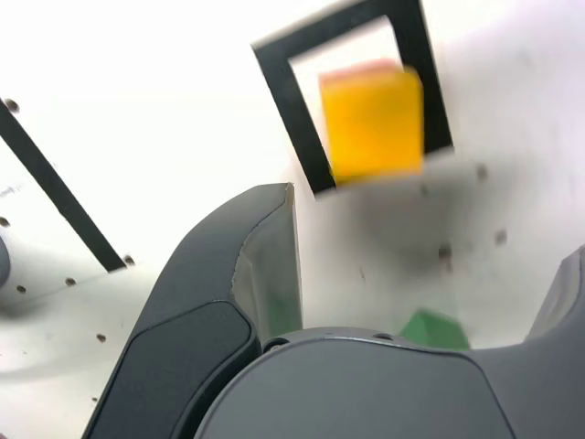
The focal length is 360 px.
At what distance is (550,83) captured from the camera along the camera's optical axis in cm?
21.0

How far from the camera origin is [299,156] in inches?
9.55

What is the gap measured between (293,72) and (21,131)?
196 mm

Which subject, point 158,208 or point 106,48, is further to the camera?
point 158,208

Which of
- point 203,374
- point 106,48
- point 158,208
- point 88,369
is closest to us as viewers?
point 203,374

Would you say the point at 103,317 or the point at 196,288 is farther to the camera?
the point at 103,317

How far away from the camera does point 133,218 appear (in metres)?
0.275

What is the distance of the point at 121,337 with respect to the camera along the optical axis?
338 millimetres

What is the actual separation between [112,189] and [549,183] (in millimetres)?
308

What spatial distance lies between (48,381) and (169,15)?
0.388m

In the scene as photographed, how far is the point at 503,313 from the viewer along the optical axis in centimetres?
29.1

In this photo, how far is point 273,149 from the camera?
0.792ft

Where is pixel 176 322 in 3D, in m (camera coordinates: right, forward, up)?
(-0.023, 0.072, -0.021)

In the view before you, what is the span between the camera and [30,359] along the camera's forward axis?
1.194 feet

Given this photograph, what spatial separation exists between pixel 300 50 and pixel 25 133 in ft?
0.658

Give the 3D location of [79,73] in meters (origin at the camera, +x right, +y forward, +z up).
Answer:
(-0.135, 0.228, 0.094)

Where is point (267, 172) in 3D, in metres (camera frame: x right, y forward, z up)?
(-0.016, 0.250, 0.033)

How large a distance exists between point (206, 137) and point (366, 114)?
114mm

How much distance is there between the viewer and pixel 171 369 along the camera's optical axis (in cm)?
6.4

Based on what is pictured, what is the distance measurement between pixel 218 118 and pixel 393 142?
0.116 metres

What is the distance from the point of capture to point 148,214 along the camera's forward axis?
27.2cm

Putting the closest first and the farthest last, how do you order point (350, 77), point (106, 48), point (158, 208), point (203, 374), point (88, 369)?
point (203, 374)
point (350, 77)
point (106, 48)
point (158, 208)
point (88, 369)

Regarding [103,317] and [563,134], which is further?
[103,317]
